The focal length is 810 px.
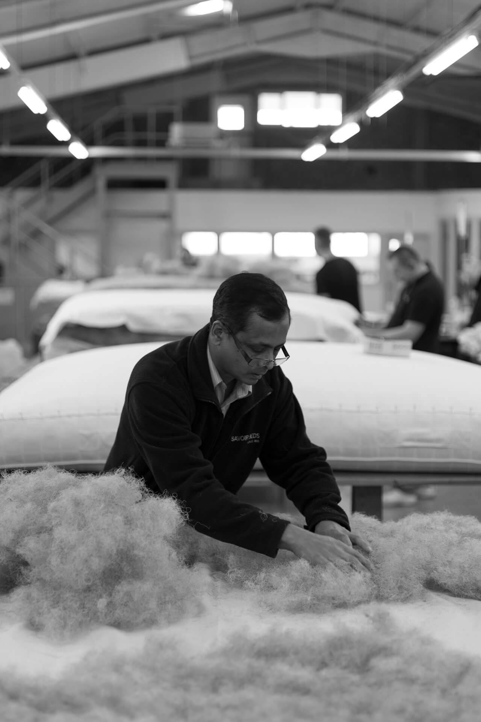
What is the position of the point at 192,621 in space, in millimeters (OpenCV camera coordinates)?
(-82, 445, 1381)

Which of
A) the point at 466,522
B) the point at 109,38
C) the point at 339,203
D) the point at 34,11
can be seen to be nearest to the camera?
the point at 466,522

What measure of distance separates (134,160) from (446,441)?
1226 cm

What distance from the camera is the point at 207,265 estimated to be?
508 cm

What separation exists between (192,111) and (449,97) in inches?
170

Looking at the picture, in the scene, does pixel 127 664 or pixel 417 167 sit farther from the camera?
pixel 417 167

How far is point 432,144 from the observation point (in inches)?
560

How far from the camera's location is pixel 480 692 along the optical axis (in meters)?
1.12

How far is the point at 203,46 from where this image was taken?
1155 cm

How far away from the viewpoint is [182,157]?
1389 centimetres

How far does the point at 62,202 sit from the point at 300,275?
412cm

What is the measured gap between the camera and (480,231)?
43.8ft

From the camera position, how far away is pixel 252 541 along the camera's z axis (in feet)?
4.94

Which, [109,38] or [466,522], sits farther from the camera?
[109,38]

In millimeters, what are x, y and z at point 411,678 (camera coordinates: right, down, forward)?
(244, 453, 1152)

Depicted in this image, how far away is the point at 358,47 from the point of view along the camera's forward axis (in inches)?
448

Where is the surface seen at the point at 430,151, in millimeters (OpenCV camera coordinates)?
(3019, -3320, 12812)

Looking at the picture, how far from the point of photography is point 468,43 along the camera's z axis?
4.98m

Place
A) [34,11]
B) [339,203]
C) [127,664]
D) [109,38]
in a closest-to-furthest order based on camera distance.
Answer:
[127,664]
[34,11]
[109,38]
[339,203]

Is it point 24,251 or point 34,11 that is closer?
point 34,11

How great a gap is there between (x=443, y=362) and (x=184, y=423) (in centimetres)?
133

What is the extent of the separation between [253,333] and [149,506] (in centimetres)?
38

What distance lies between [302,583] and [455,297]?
12.4 m
